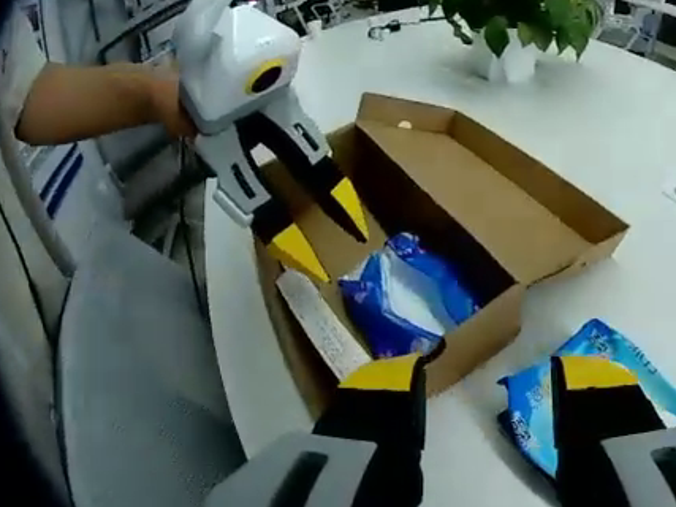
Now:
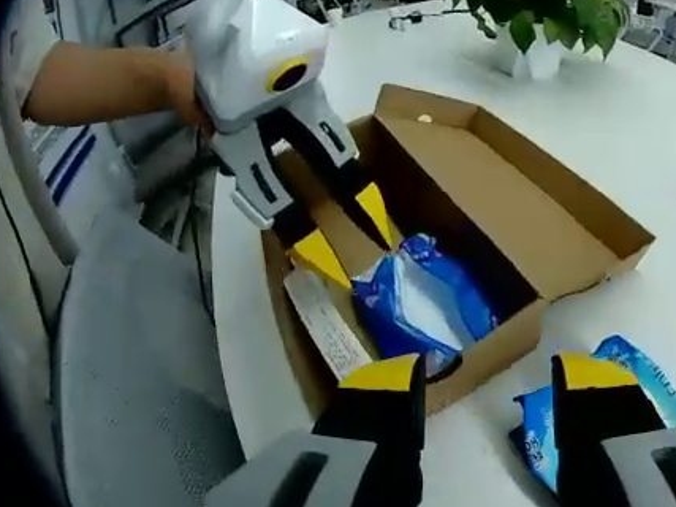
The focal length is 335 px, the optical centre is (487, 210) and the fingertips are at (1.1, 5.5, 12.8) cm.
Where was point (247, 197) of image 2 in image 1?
[228, 194]
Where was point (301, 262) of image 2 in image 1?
[293, 260]
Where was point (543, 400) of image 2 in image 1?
[528, 383]
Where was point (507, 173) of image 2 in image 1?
[487, 174]
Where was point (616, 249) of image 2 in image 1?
[589, 236]
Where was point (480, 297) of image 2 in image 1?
[462, 288]
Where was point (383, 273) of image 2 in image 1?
[371, 271]
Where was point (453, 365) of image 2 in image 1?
[437, 349]
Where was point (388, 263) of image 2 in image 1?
[375, 262]
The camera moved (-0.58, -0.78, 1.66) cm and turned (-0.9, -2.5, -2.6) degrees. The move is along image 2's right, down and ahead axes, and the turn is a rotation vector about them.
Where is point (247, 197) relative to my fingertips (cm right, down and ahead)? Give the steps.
In image 1: (228, 194)
Lens distortion: too large to triangulate
Depth by eye ≈ 15.9 cm
Right of the camera ≈ -14.1 cm
Down from the camera ≈ -0.8 cm
Offset = (right, down, depth) - fingertips = (-14.1, -0.8, 15.9) - (1.1, 5.5, 12.8) = (-15.2, -6.3, 3.1) cm
Would the fingertips close on that exact spot? no
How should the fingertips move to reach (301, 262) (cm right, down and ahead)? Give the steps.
In image 1: (293, 260)
Lens distortion: significant, but it mostly cancels in the depth
Corrected for the turn = (293, 260) rotated by (0.9, 2.5, 2.6) degrees = (311, 245)
Parallax in y = 245 - 262 = -17 px
Pixels from centre = 245 - 210 = 35 px
Depth = (focal length * move down - pixels from centre * move ahead) / parallax = (335 * (-0.78) - 35 * 1.66) / (-17) = (-261.3 - 58.1) / (-17) = -319.4 / (-17) = 18.8 cm
Right of the camera ≈ -11.9 cm
Down from the camera ≈ 3.3 cm
Offset = (right, down, depth) - fingertips = (-11.9, 3.3, 18.8) - (1.1, 5.5, 12.8) = (-13.0, -2.2, 6.0) cm
Would the fingertips close on that exact spot? no
